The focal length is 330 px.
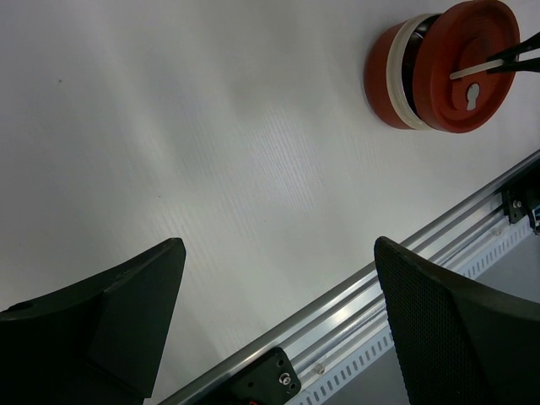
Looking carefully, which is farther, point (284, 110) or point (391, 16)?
point (391, 16)

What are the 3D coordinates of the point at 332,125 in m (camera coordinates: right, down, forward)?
(0.063, -0.083, 0.354)

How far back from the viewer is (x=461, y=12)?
272 mm

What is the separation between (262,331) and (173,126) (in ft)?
0.768

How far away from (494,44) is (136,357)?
1.189 feet

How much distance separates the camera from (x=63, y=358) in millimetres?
68

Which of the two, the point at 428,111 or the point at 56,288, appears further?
the point at 428,111

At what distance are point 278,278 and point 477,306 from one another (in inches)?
11.60

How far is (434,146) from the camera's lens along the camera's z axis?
1.396ft

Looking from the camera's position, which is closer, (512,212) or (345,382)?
(345,382)

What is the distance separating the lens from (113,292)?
8.8cm

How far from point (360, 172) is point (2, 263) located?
345 mm

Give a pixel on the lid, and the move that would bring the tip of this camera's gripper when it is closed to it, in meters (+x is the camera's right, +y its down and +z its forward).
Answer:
[460, 35], offset (0.159, -0.164, 0.132)

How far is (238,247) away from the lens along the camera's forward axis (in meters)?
0.332

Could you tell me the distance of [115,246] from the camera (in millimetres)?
282

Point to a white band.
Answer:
[404, 76]

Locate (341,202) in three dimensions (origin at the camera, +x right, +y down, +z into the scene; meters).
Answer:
(0.077, 0.000, 0.377)

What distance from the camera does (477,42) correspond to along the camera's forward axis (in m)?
0.288

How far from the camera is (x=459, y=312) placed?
7.8cm
